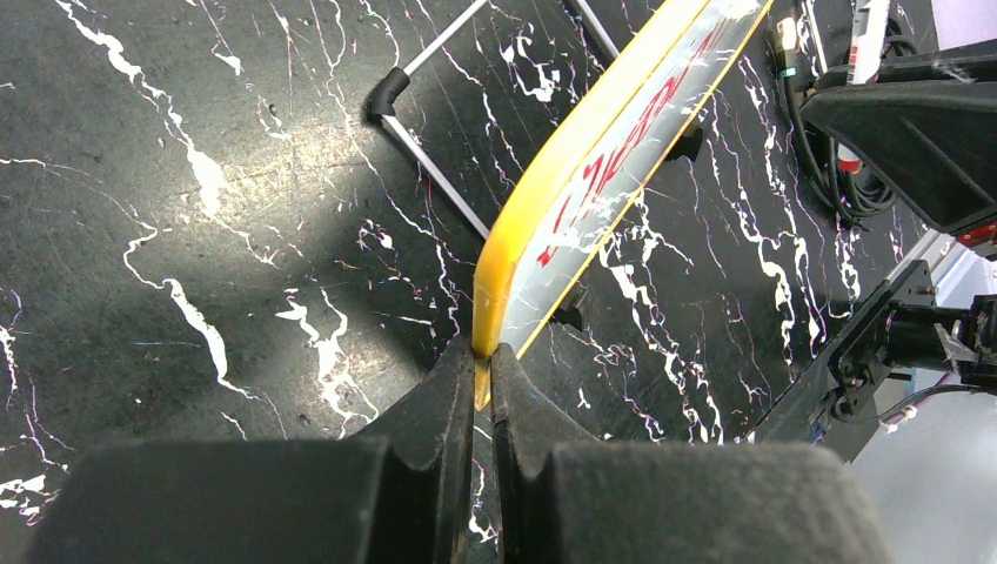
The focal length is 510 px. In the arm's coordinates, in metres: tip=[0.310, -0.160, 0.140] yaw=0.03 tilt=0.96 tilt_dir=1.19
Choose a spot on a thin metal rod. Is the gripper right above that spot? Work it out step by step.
Thin metal rod: at (389, 120)
Going straight down, the gripper lands at: (361, 316)
Error right in the image: about 0.012 m
Error up in the image: about 0.100 m
Image right, in the arm's axes = (cos(yaw), sin(yaw)) = (cos(0.03), sin(0.03)) = (1.000, 0.030)
Image up, in the arm's axes = (-sin(yaw), cos(yaw)) = (-0.030, 1.000)
Move = error right * image right + error up * image up = 0.012 * (1.000, 0.030) + 0.100 * (-0.030, 1.000) = (0.009, 0.100) m
New position = tip + move = (0.310, -0.160) + (0.009, 0.100) = (0.319, -0.060) m
Length of the move = sqrt(0.009^2 + 0.100^2) = 0.100 m
Lined up (within 0.02 m)? 0.100 >= 0.02, so no
